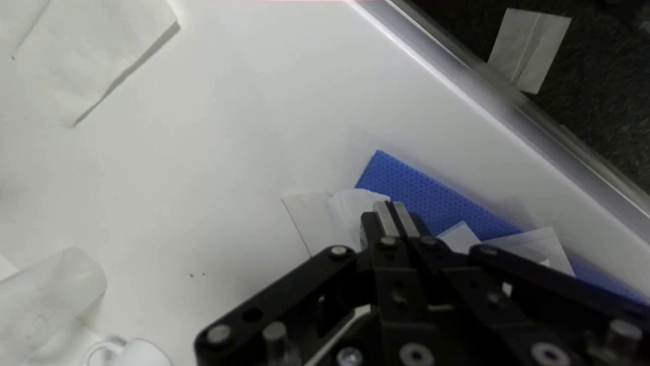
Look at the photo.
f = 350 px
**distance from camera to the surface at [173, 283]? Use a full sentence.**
Along the camera's viewing axis, the surface at [173, 283] is 400 millimetres out.

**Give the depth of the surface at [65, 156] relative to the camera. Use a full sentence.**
Along the camera's viewing axis, the surface at [65, 156] is 372 millimetres out.

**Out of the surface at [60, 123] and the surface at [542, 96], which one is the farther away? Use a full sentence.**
In terms of distance to the camera, between the surface at [60, 123] and the surface at [542, 96] the larger belongs to the surface at [542, 96].

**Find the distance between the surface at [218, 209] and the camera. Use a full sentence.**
The surface at [218, 209] appears at a camera distance of 328 millimetres.

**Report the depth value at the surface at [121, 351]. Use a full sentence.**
The depth of the surface at [121, 351] is 463 millimetres.

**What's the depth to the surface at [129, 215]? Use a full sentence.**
From the viewpoint of this photo, the surface at [129, 215] is 377 millimetres away.

